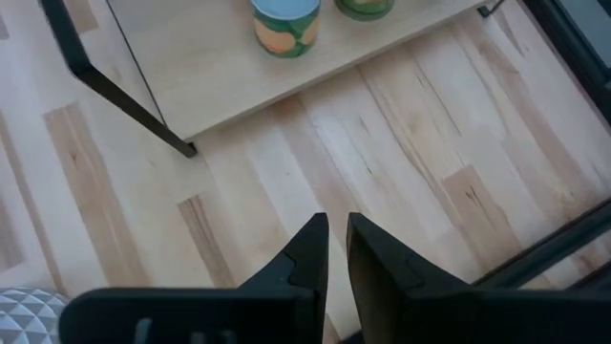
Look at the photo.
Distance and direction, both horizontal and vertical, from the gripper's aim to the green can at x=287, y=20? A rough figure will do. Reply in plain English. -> Slide 0.03m left and 0.08m up.
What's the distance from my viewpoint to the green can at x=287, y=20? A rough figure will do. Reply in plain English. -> Depth: 0.25m.
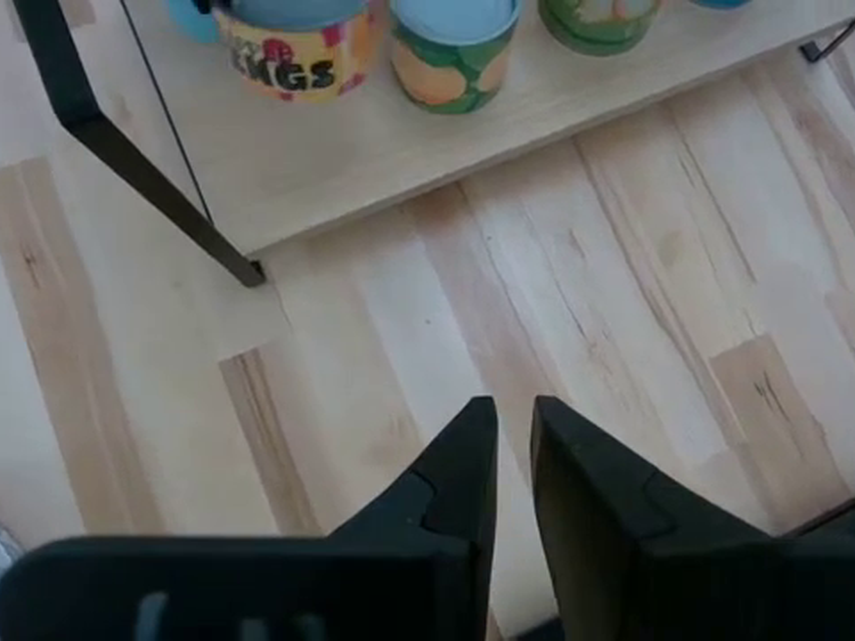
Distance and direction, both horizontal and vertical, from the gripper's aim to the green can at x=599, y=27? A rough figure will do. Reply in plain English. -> Slide 0.06m right and 0.10m up.
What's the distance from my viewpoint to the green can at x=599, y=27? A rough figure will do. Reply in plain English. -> Depth: 0.31m.
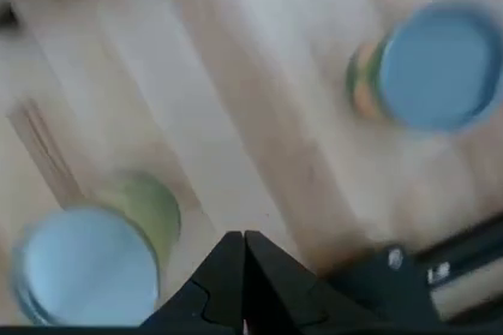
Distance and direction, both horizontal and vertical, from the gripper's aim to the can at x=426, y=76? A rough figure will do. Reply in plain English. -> Slide 0.10m right and 0.04m up.
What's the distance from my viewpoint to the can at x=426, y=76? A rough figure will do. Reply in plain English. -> Depth: 0.19m.
